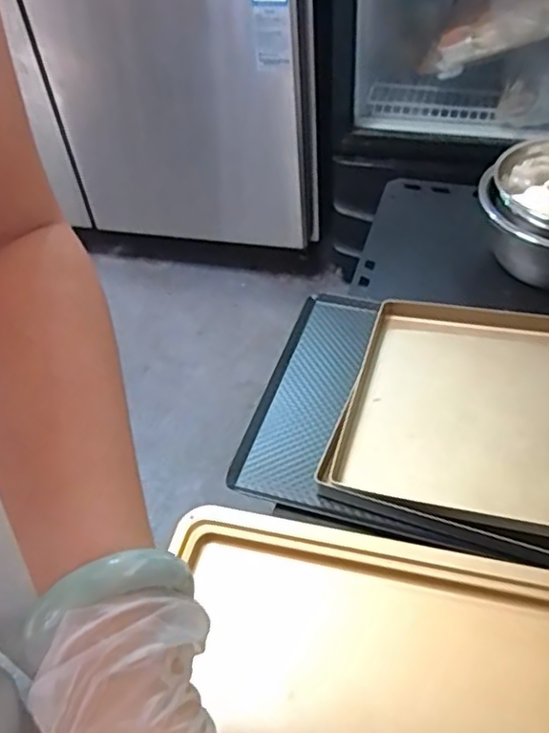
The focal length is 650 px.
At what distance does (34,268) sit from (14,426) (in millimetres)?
68

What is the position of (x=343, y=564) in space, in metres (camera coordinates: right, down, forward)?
(0.069, 0.199, 0.641)

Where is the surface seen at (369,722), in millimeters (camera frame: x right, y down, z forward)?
(85, 320, 563)

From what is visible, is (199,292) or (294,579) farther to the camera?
(199,292)

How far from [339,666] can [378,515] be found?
16.3cm

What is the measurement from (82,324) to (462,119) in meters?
1.297

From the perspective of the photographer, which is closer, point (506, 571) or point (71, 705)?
point (71, 705)

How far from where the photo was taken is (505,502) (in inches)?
25.54

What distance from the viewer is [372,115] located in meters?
1.429

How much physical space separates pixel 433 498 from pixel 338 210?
0.963 meters

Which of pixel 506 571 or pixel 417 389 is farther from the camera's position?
pixel 417 389

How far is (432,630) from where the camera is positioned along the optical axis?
60.6 cm

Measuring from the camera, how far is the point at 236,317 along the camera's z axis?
1632 millimetres

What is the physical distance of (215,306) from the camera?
5.470ft

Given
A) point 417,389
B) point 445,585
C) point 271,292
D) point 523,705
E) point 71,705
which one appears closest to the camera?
point 71,705

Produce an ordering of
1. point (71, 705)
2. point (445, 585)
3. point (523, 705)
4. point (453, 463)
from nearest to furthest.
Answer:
point (71, 705) < point (523, 705) < point (445, 585) < point (453, 463)

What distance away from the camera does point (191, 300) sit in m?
1.673

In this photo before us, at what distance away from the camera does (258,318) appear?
1.626 metres

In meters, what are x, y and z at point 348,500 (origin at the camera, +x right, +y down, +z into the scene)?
(0.082, 0.147, 0.699)

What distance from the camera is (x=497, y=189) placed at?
901 millimetres

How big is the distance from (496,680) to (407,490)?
19.7 cm

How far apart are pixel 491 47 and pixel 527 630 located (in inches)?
44.27

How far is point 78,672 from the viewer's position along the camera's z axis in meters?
0.195
